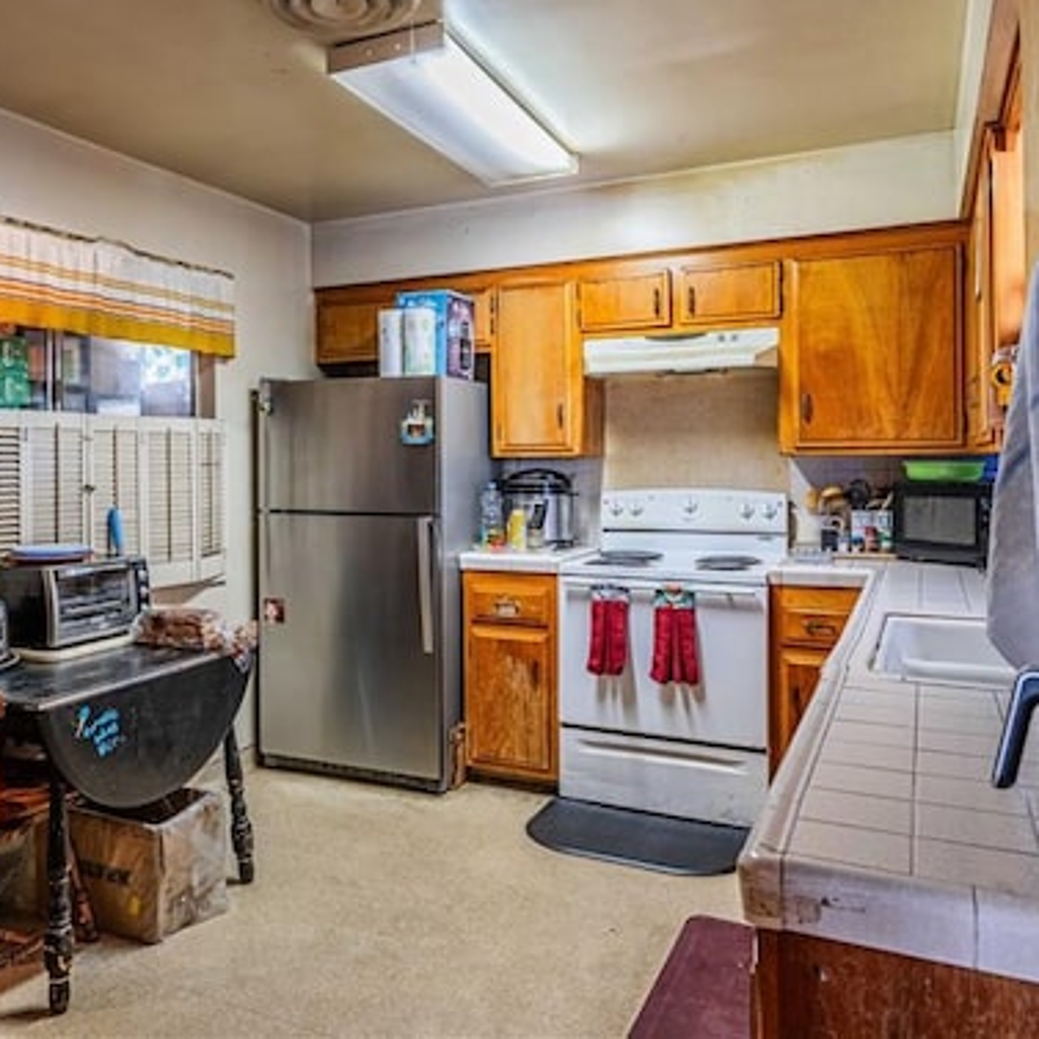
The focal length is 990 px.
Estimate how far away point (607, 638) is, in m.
3.611
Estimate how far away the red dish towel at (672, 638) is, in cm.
349.6
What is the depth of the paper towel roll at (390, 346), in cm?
401.2
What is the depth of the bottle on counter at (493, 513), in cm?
425.8
